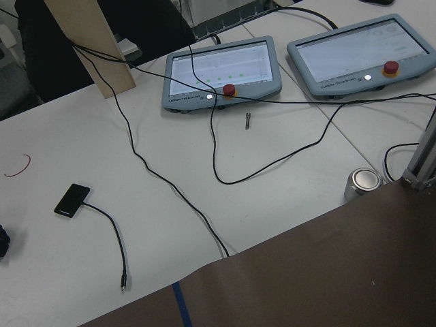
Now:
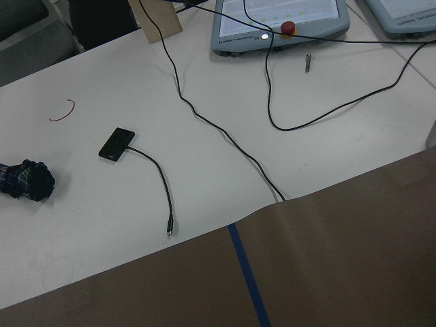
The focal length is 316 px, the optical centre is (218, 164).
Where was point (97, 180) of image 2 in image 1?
[52, 237]
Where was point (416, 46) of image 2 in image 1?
[337, 106]
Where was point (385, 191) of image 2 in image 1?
[303, 247]
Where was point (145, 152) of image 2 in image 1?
[100, 207]
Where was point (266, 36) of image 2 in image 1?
[211, 96]
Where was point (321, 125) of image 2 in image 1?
[259, 179]
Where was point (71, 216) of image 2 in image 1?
[26, 275]
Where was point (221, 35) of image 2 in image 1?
[171, 94]
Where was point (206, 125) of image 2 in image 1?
[158, 180]
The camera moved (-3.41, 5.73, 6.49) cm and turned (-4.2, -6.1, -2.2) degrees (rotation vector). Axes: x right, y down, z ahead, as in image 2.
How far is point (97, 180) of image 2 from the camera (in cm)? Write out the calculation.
In image 1: (52, 237)
Lens distortion: small
With the camera's turn undone = (52, 237) rotated by (4.2, 6.1, 2.2) degrees = (93, 205)
Shift in y = 205 - 180 = 25 px
Pixels from centre = 205 - 164 = 41 px
Depth = (focal length * move down - pixels from centre * move ahead) / shift = (316 * 5.73 - 41 * 6.49) / 25 = (1810.68 - 266.09) / 25 = 1544.59 / 25 = 61.8 cm
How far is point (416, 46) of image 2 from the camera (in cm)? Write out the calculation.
In image 1: (337, 106)
Lens distortion: small
With the camera's turn undone = (337, 106) rotated by (4.2, 6.1, 2.2) degrees = (382, 84)
Shift in y = 84 - 46 = 38 px
Pixels from centre = 84 - 164 = -80 px
Depth = (focal length * move down - pixels from centre * move ahead) / shift = (316 * 5.73 - (-80) * 6.49) / 38 = (1810.68 - (-519.2)) / 38 = 2329.88 / 38 = 61.3 cm
